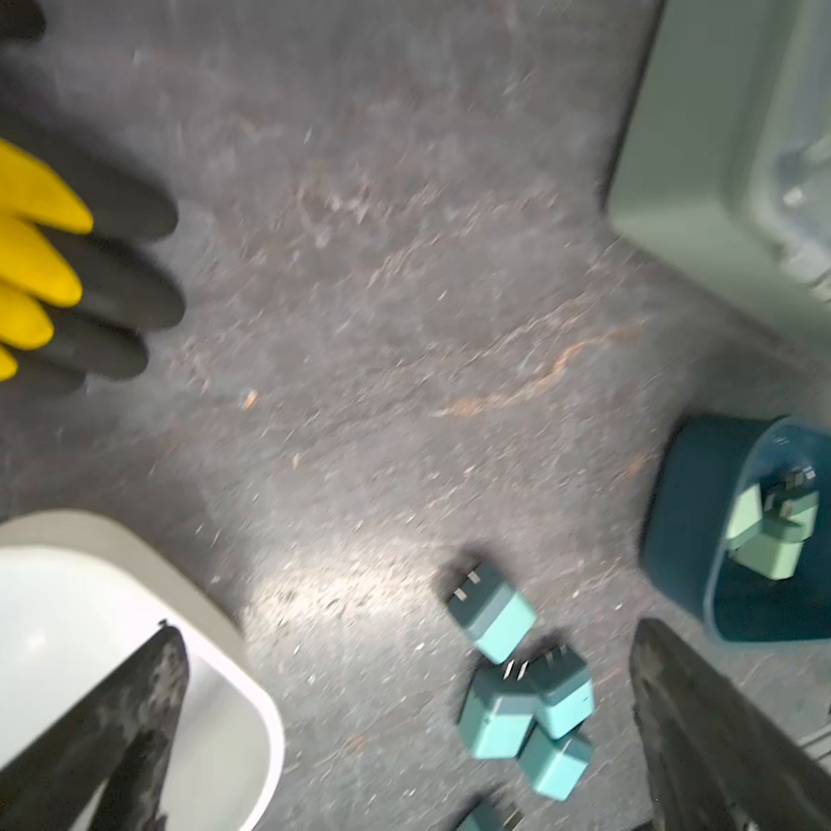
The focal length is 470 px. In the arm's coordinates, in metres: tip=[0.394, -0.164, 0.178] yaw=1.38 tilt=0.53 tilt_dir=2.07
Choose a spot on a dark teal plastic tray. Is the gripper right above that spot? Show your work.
Dark teal plastic tray: pixel (727, 454)
Where the gripper would land: (272, 466)
Error right in the image ≈ 0.304 m
Error up in the image ≈ -0.015 m, after correcting for the viewing angle (in raw pixels, the point is above the landing spot)
Image right, in the arm's axes = (cos(yaw), sin(yaw)) = (cos(1.38), sin(1.38)) = (0.190, 0.982)
Image up, in the arm's axes = (-sin(yaw), cos(yaw)) = (-0.982, 0.190)
Move = error right × image right + error up × image up = 0.304 × (0.190, 0.982) + (-0.015) × (-0.982, 0.190) = (0.072, 0.296) m
Target = tip + move = (0.394, -0.164) + (0.072, 0.296) = (0.466, 0.132) m
Distance to move = √(0.072² + 0.296²) = 0.305 m
Lined up (within 0.02 m)? 0.305 ≥ 0.02, so no
